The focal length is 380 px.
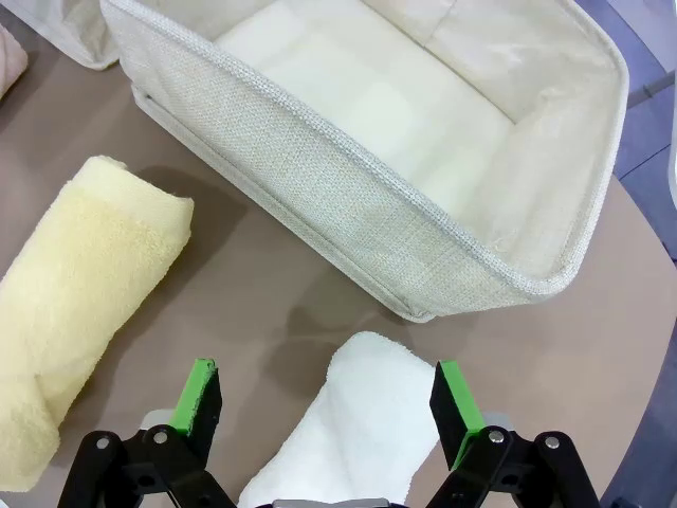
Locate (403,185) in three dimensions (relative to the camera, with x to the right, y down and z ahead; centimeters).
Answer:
(2.3, -2.7, 13.2)

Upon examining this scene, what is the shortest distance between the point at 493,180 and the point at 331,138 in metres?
0.178

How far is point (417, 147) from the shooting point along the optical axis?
27.1 centimetres

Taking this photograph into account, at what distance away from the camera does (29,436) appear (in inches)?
5.76

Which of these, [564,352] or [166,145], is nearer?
[166,145]

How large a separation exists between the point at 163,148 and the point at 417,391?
21.9 centimetres

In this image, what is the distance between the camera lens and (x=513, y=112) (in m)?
0.290

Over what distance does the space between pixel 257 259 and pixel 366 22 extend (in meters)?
0.215

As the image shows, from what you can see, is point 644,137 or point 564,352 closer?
point 564,352

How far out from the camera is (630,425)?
0.294 m

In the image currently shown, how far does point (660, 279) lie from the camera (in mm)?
322

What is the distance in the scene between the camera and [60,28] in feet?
0.651

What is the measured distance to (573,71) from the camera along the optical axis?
0.232 m

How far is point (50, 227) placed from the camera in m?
0.154

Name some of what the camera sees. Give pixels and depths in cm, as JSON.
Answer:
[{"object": "yellow towel", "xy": [75, 306], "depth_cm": 16.0}]

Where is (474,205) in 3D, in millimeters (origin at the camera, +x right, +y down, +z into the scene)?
(98, -40, 264)

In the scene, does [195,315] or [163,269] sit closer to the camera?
[163,269]

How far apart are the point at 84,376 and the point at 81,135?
6.60 inches
